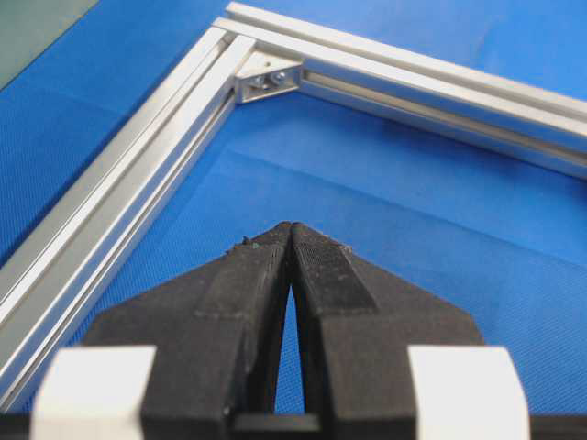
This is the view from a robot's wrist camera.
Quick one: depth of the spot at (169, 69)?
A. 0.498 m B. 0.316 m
B
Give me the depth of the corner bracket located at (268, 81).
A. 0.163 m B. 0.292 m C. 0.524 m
B
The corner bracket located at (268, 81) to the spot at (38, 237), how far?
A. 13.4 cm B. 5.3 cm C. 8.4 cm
A
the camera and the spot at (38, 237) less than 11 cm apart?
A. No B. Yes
A
